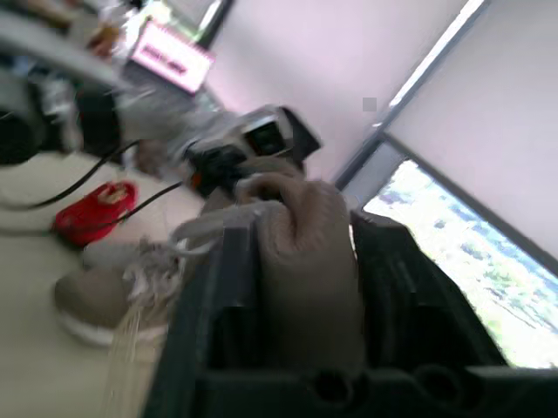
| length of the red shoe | 0.136 m |
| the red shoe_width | 0.069 m |
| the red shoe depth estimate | 0.483 m |
